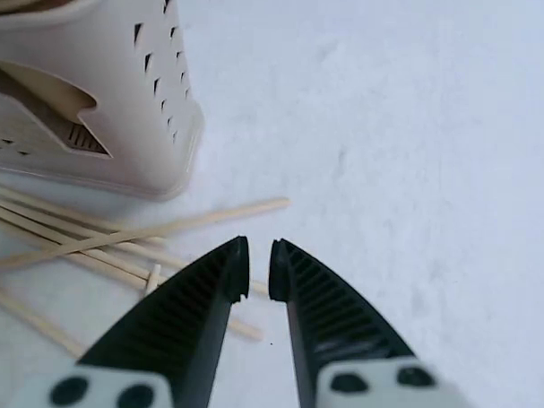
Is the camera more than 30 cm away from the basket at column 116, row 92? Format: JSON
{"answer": false}

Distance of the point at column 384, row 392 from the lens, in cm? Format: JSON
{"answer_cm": 7}

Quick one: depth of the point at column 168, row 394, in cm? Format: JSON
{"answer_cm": 7}

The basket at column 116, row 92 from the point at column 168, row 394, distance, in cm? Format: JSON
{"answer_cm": 11}

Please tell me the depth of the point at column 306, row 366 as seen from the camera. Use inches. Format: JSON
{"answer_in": 3}

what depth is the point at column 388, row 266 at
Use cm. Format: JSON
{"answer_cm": 25}

